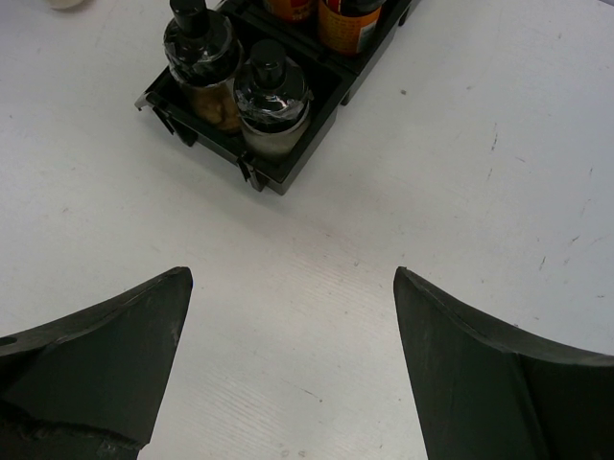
> What's the range from the camera to the point at x=104, y=222?
377 millimetres
> Camera-to-point at x=361, y=55 range?
336 millimetres
> What depth does the camera see the point at x=401, y=172 at?
393 millimetres
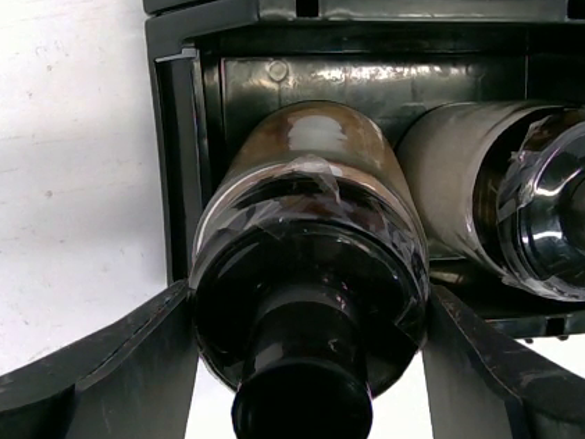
> What's the range from the camera to the point at x=181, y=18?
192 millimetres
> Camera-to-point at x=141, y=213 range?
253 millimetres
> What depth does the camera see the point at x=424, y=220 at?
215 millimetres
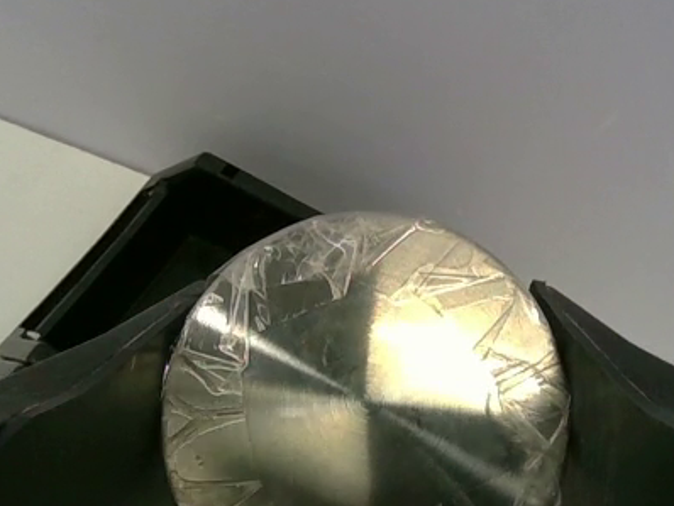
> What's the range from the camera to the point at x=481, y=197?
311 millimetres
> Camera-to-point at x=66, y=488 range?
87 millimetres
> What depth does the camera see the point at x=114, y=166 at?
419 millimetres
